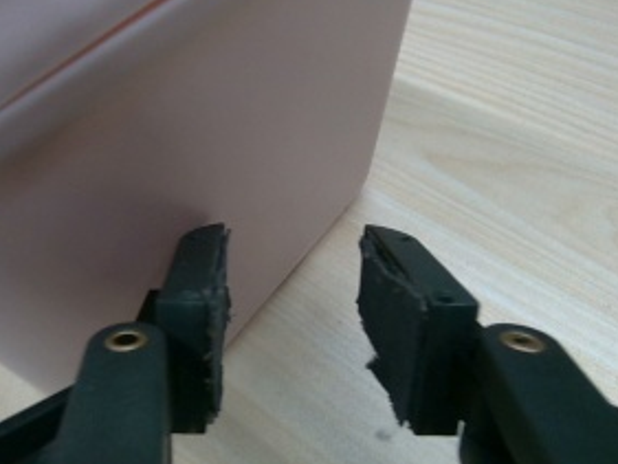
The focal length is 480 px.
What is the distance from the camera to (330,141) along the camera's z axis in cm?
14.2

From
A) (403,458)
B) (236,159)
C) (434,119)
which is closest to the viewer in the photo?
(236,159)

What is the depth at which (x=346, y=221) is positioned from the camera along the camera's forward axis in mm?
200

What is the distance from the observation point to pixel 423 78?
0.257 m

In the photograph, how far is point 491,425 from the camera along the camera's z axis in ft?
0.235

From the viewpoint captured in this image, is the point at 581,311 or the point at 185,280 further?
the point at 581,311

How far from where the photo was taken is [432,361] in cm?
7.8

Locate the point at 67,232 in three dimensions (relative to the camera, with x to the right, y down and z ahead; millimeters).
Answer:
(-34, 0, 63)

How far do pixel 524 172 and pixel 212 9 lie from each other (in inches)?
7.46

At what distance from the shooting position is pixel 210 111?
0.076 metres

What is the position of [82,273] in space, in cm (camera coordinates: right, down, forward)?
(-3.5, 0.6, 7.0)

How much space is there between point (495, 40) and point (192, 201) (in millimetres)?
252

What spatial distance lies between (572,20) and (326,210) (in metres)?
0.216

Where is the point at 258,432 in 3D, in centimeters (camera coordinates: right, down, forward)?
(-1.6, 6.4, 15.1)

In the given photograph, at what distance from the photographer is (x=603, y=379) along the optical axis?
6.68 inches

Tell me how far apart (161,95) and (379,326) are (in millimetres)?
59

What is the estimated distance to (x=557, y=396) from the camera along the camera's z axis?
62 millimetres

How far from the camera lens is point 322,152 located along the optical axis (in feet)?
0.458

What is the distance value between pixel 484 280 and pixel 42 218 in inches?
6.51

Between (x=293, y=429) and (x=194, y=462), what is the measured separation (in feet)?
0.106

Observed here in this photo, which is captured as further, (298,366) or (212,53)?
(298,366)

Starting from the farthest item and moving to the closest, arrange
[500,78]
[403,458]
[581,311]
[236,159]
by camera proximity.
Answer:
[500,78]
[581,311]
[403,458]
[236,159]
